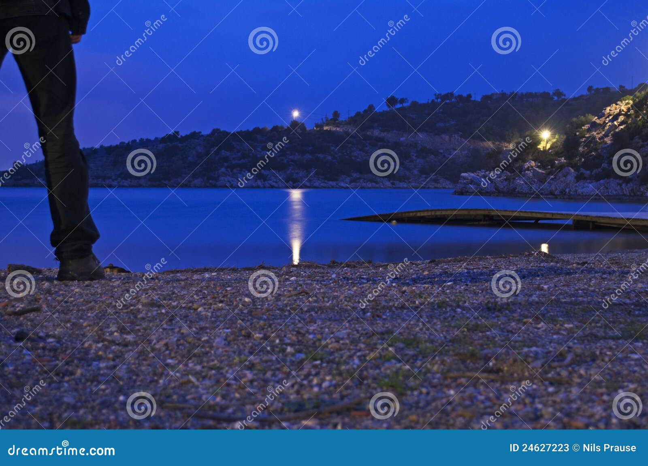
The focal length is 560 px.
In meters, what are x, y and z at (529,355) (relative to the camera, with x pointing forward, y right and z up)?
(3.29, 1.21, -0.73)

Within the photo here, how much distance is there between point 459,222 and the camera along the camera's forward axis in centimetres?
2317

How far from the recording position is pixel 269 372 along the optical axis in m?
3.05

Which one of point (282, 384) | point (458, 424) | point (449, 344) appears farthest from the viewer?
point (449, 344)

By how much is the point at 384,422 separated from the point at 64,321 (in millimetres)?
2699

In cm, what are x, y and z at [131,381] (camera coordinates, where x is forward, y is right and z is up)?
(293, -102, -78)

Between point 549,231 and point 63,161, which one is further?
point 549,231

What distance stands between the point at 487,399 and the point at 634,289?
3437 millimetres

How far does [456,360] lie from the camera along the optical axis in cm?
318

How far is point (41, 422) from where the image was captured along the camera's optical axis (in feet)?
8.04

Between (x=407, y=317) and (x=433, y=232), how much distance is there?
17.2 m

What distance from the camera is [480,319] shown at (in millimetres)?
4145

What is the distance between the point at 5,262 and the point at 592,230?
18707 millimetres

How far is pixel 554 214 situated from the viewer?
67.9 feet

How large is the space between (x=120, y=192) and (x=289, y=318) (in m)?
71.2

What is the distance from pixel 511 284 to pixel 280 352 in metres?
3.07

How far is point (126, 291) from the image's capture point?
5035mm

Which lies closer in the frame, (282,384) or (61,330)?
(282,384)

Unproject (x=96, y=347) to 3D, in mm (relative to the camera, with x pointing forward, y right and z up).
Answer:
(3473, -1425, -716)

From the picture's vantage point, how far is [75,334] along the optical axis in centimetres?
377

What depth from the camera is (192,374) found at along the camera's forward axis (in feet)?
9.91

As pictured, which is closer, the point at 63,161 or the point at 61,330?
the point at 61,330

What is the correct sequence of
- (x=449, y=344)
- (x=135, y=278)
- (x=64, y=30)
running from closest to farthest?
(x=449, y=344) < (x=64, y=30) < (x=135, y=278)
